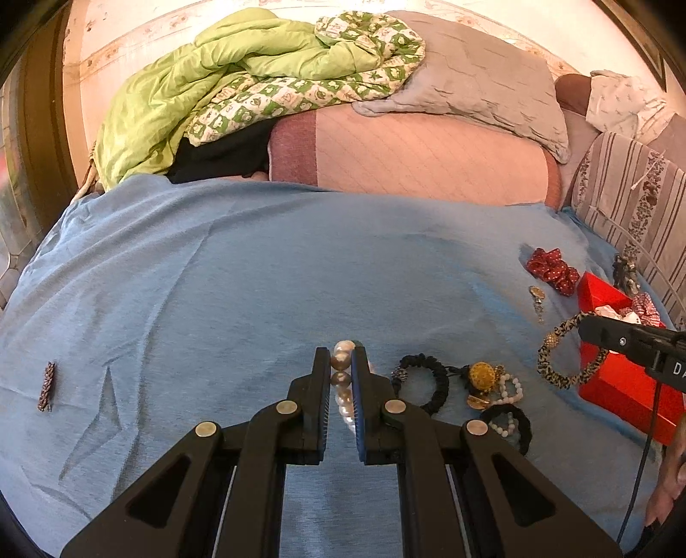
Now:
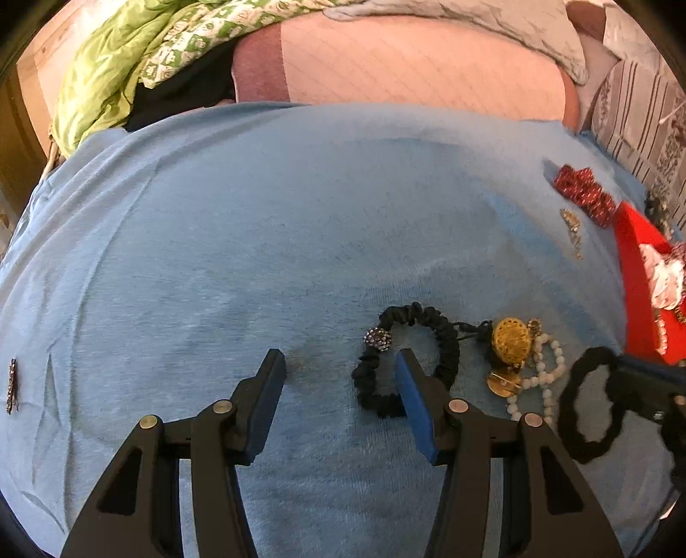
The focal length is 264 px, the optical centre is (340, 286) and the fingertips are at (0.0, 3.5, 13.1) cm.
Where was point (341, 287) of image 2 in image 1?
[375, 343]
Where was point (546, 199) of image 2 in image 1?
[518, 280]
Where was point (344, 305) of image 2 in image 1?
[379, 354]
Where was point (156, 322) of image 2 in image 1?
[236, 356]
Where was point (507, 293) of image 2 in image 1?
[482, 349]
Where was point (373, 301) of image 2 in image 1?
[396, 352]
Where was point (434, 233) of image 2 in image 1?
[433, 309]
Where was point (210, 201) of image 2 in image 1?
[269, 271]
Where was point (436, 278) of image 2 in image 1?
[435, 339]
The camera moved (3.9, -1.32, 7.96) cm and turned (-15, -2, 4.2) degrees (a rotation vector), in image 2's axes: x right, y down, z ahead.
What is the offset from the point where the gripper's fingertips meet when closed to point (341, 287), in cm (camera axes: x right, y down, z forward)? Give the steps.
Match in image 1: (375, 343)
Lens distortion: small
With the camera's turn undone = (375, 343) rotated by (15, 2, -4.2) degrees = (385, 270)
Parallax in x = 385 - 341 = 44 px
Pixels from centre = 385 - 340 = 45 px
Depth = (focal length · move right - pixels from centre · move ahead) / parallax = (264 · 3.9 - 45 · 7.96) / 44 = (1029.6 - 358.2) / 44 = 671.4 / 44 = 15.3 cm
Right of the camera = (x - centre x) · depth / focal length = (341 - 340) · 15.3 / 264 = 0.1 cm
Down from the camera = (y - centre y) · depth / focal length = (287 - 286) · 15.3 / 264 = 0.1 cm
From the fingertips = (right, down, depth) - fingertips = (0.1, 0.1, 15.3) - (0.0, 3.5, 13.1) = (0.1, -3.4, 2.2) cm
If I closed now, would that point be between the fingertips? no
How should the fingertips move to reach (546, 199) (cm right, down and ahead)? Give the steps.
Match in image 1: (518, 280)
Lens distortion: too large to triangulate
Depth ≈ 20.6 cm
Right of the camera ≈ 21.8 cm
Down from the camera ≈ -9.2 cm
From the fingertips = (right, down, depth) - fingertips = (21.8, -9.2, 20.6) - (0.0, 3.5, 13.1) = (21.8, -12.7, 7.5) cm
If I closed now, would that point be between the fingertips? no
